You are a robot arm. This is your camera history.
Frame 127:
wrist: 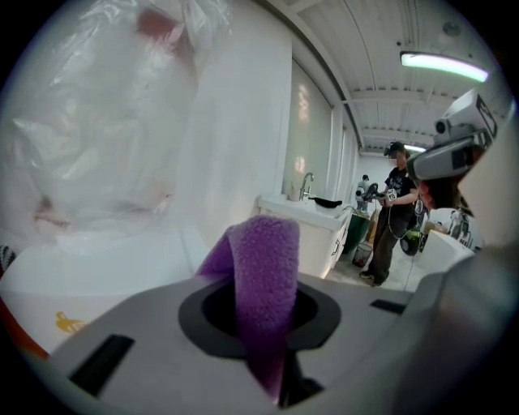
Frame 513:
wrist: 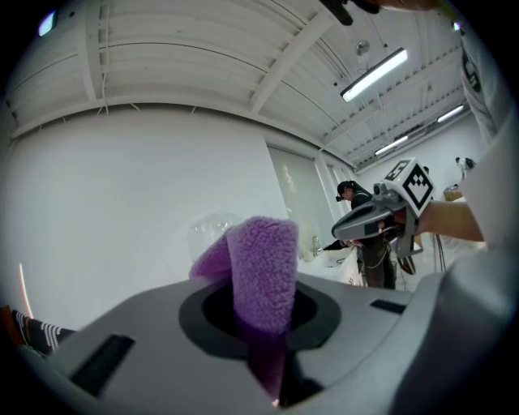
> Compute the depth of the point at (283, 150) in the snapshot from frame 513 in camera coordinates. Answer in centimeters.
204.0 centimeters
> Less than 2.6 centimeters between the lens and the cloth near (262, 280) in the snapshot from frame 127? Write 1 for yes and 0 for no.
0
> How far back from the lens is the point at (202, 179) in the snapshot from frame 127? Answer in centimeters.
54.5 centimeters
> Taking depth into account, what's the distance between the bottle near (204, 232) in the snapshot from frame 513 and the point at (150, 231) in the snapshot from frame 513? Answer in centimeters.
57.0 centimeters
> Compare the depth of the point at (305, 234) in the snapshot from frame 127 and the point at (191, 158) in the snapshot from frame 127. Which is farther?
The point at (305, 234) in the snapshot from frame 127
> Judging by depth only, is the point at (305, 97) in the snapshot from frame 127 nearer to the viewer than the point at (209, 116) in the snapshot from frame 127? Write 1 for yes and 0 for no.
0
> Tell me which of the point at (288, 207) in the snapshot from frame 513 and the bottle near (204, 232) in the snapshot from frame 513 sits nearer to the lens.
The bottle near (204, 232) in the snapshot from frame 513
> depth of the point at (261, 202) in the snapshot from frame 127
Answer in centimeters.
77.8 centimeters
